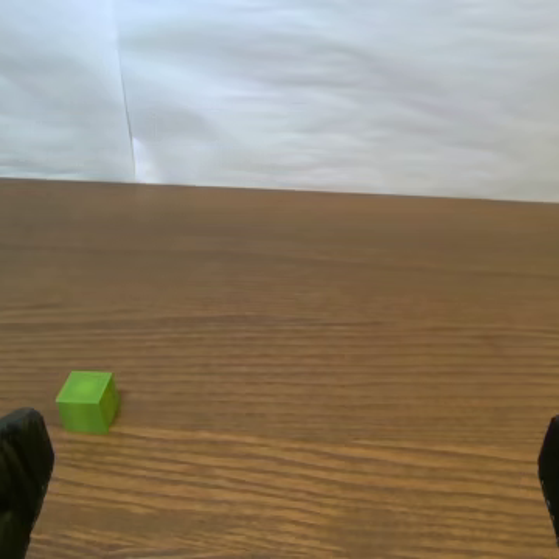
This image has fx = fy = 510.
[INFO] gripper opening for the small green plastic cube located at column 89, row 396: 3.6 centimeters.
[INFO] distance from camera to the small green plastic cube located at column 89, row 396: 30.0 centimeters.
